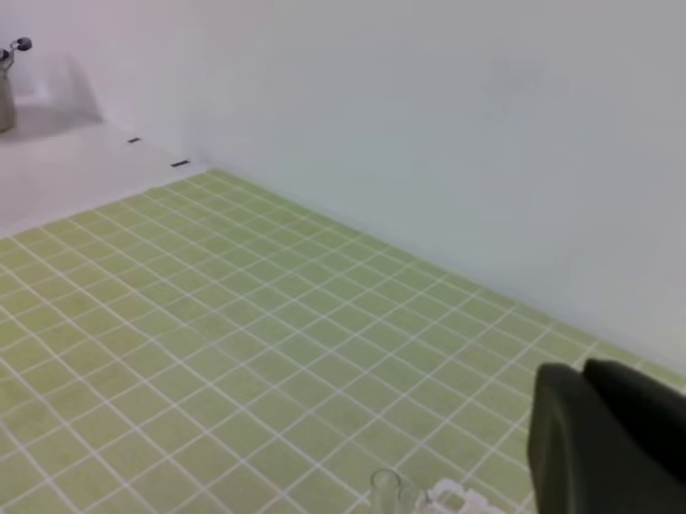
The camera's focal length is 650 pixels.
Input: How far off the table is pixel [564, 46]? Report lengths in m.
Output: It's 0.280 metres up.
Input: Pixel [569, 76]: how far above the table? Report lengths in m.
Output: Its height is 0.255 metres.
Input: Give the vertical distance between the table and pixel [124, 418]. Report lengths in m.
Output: Its height is 0.000 metres.
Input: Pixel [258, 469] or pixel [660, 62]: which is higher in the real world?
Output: It's pixel [660, 62].
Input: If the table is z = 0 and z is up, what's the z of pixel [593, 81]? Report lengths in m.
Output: Its height is 0.254 metres.
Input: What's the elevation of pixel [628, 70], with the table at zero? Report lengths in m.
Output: Its height is 0.270 metres.
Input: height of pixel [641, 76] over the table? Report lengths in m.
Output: Its height is 0.267 metres.
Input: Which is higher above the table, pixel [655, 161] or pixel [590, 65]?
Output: Pixel [590, 65] is higher.
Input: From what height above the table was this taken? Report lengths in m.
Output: The camera is at 0.408 metres.
